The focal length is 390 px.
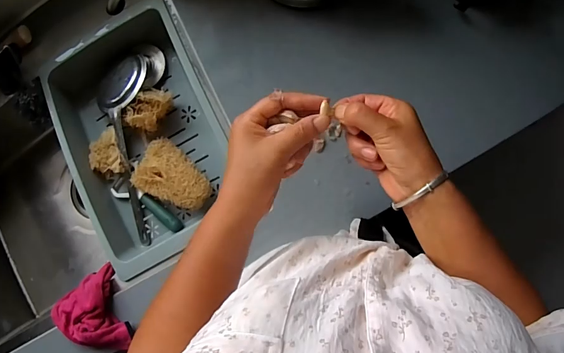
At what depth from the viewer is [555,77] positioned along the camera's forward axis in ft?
1.919

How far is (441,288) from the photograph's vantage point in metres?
0.262

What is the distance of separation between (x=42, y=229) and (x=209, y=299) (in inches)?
27.92

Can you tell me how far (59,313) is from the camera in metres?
0.524

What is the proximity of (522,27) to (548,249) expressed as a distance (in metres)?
1.330

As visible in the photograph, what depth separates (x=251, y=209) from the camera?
1.163ft

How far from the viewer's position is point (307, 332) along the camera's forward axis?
22.9cm

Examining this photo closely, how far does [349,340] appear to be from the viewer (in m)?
0.222

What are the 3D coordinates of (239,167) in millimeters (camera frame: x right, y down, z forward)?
(-38, -8, 352)

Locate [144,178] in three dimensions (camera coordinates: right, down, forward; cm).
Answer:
(-22.2, 0.2, 59.5)

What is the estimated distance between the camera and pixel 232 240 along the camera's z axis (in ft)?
1.154

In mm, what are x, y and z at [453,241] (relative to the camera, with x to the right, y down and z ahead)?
(158, 61, 332)

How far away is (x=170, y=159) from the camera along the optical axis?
23.39 inches

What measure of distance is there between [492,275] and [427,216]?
85 mm

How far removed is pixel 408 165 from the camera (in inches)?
12.89

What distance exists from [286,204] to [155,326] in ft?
0.904
